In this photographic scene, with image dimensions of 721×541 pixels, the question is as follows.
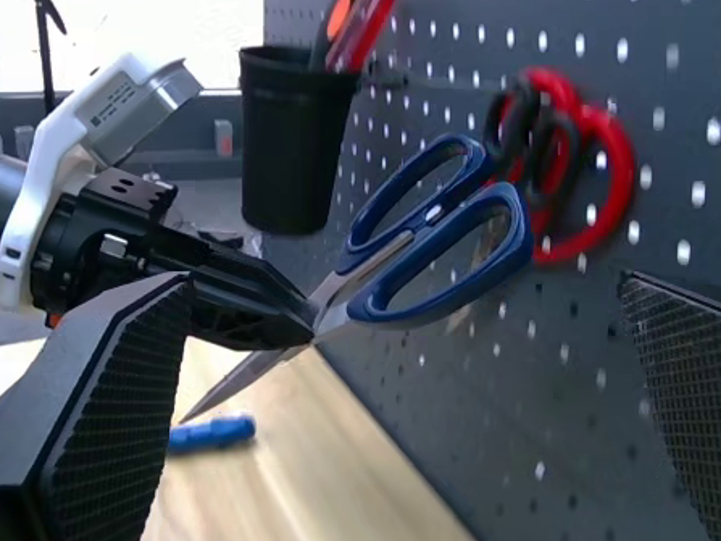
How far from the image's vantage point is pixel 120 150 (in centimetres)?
24.3

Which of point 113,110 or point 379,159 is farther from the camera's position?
point 379,159

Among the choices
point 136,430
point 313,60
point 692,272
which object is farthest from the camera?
point 313,60

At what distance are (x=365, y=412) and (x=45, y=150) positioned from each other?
356 millimetres

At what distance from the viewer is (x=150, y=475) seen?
0.083 metres

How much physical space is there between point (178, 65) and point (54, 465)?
0.205m

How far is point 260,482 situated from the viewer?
453 millimetres

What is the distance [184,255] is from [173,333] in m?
0.168

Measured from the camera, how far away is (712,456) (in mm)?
84

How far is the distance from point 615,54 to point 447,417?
0.833 feet

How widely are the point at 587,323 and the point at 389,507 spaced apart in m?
0.222

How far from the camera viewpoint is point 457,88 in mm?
345

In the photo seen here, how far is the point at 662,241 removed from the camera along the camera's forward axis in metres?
0.241

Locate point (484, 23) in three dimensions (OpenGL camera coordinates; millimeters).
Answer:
(63, 125, -316)

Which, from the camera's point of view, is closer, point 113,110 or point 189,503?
point 113,110

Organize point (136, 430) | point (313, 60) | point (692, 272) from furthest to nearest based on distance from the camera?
point (313, 60)
point (692, 272)
point (136, 430)

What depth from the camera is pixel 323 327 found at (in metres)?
0.273

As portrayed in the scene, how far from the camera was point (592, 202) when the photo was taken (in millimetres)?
265

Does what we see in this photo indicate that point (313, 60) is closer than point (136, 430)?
No

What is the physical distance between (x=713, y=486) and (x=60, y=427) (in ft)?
0.260

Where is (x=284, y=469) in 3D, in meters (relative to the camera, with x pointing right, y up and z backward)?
(-0.055, -0.143, -0.465)

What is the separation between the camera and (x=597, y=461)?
0.295m

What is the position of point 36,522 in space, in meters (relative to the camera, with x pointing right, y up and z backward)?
(-0.031, -0.024, -0.060)
